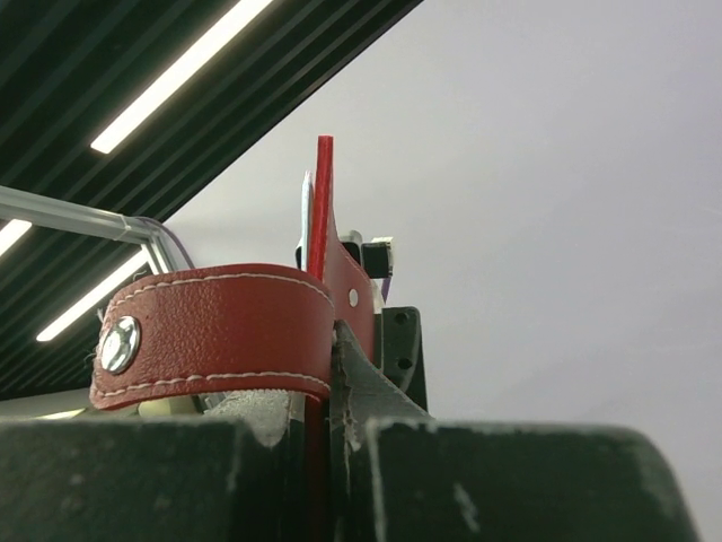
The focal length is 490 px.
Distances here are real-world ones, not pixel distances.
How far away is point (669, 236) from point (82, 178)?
233.9cm

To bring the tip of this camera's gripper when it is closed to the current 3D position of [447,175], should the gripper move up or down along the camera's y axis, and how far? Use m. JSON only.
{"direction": "up", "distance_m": 0.148}

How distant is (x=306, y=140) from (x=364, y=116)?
10.0 centimetres

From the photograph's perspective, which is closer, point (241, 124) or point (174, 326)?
point (174, 326)

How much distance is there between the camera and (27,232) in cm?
230.6

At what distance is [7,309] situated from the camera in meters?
2.74

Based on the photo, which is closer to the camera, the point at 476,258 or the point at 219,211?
the point at 476,258

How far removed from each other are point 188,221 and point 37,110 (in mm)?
1407

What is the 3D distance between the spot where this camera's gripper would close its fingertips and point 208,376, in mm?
70

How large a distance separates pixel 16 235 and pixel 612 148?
257.8 cm

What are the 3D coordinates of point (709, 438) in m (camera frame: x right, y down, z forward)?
(0.380, 0.184, 0.561)

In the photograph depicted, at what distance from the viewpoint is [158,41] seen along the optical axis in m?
1.83

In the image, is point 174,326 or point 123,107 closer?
point 174,326

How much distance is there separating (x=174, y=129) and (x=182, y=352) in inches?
96.46

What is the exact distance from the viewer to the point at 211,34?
194.6cm

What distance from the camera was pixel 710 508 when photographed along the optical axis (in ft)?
1.82

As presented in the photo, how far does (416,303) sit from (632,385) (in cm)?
27.2

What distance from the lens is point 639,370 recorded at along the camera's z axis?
58.7 cm

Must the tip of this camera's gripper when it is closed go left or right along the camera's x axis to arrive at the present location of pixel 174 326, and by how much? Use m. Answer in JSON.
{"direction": "left", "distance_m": 0.020}

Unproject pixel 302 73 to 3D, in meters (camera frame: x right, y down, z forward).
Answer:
(-0.301, -1.003, 2.467)

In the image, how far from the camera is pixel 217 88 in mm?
2219

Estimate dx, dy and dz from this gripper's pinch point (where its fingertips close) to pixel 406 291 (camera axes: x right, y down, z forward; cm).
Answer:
(7.5, 1.2, 54.1)

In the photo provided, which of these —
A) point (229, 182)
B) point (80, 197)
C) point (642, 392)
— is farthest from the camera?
point (80, 197)

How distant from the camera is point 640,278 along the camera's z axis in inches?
23.36

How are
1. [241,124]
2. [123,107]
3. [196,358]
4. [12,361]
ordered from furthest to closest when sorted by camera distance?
1. [12,361]
2. [241,124]
3. [123,107]
4. [196,358]

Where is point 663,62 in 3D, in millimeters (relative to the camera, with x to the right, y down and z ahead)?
(354, -244, 597)

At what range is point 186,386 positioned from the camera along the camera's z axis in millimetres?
80
